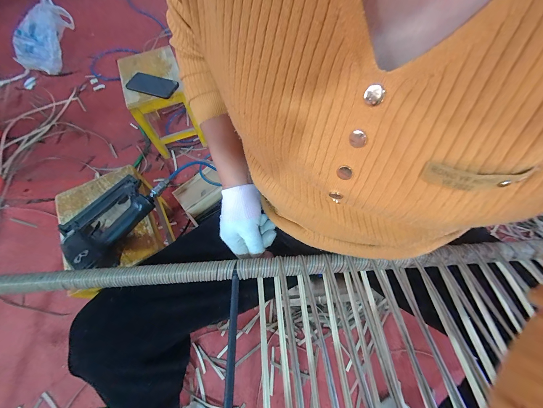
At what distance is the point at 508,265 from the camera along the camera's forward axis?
1.078ft

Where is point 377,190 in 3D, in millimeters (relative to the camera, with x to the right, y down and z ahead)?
(78, -10, 171)

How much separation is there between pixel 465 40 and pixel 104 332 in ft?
1.483

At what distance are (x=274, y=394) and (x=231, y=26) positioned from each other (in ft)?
2.542

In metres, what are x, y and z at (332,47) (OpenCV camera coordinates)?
(0.037, -0.096, 0.141)

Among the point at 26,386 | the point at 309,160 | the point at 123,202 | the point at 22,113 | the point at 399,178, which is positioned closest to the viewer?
the point at 399,178

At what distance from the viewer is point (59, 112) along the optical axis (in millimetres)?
1071

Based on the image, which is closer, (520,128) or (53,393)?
(520,128)

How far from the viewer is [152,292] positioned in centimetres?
33.8

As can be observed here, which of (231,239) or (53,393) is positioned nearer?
(231,239)

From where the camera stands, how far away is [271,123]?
174 millimetres

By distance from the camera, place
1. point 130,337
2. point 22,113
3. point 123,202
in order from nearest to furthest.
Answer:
point 130,337
point 123,202
point 22,113

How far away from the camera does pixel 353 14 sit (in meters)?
0.128

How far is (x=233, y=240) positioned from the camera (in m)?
0.349

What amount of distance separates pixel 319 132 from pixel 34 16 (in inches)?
66.54

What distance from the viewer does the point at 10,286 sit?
0.326m

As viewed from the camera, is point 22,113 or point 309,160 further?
point 22,113

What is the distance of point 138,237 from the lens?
1.718 feet

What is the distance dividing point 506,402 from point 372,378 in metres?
0.576

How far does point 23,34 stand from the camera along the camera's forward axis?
1133 mm

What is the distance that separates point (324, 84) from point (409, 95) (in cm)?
5.2

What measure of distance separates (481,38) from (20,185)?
4.286 ft

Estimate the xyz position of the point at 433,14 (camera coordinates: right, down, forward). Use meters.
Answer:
(0.090, -0.105, 0.127)
